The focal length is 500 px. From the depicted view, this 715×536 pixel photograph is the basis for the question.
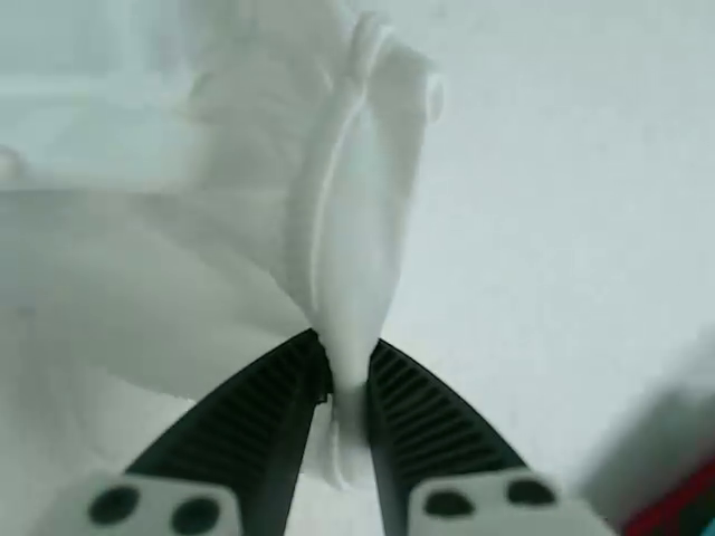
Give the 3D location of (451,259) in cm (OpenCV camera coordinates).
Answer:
(3.3, -0.4, 20.0)

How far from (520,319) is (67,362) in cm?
16.9

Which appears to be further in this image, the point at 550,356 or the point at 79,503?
the point at 550,356

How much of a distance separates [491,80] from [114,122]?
133mm

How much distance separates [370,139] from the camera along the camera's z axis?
15.7cm

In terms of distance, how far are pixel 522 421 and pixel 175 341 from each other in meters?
0.141

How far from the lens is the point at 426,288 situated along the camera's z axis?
20.1 centimetres

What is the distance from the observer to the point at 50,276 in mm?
153

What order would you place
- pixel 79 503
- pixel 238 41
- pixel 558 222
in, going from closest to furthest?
pixel 79 503 < pixel 238 41 < pixel 558 222

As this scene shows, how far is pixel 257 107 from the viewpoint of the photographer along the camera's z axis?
15.4 cm

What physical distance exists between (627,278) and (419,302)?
0.086 metres

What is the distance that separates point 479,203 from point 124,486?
6.42 inches

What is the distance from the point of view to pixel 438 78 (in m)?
0.186

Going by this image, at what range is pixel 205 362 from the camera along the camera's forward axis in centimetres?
16.0

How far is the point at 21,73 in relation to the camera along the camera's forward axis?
14.6 cm

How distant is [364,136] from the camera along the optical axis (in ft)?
0.514

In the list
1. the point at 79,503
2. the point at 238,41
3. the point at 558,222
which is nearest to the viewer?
the point at 79,503

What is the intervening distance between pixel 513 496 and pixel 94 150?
144mm

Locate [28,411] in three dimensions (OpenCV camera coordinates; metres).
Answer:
(-0.131, 0.055, 0.193)

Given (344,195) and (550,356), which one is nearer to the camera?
(344,195)

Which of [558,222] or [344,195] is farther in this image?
[558,222]

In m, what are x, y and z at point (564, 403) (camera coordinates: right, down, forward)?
(0.082, 0.057, 0.212)

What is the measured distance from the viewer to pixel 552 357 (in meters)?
0.209
